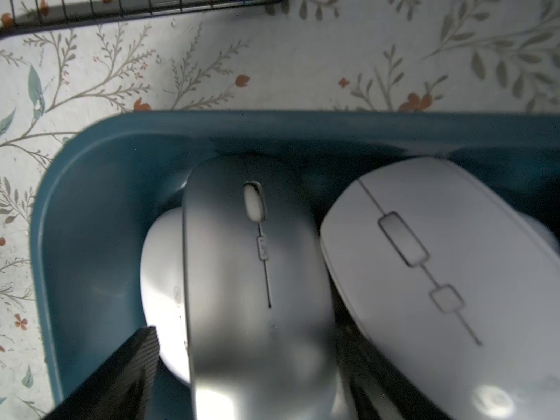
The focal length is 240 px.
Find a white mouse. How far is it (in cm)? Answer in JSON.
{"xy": [160, 275], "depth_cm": 11.2}
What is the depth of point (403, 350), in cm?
7.5
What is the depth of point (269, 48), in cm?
11.1
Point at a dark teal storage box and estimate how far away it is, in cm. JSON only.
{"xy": [83, 225], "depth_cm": 8.9}
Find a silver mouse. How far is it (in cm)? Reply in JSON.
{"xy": [244, 255], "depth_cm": 8.5}
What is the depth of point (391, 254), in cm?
8.0
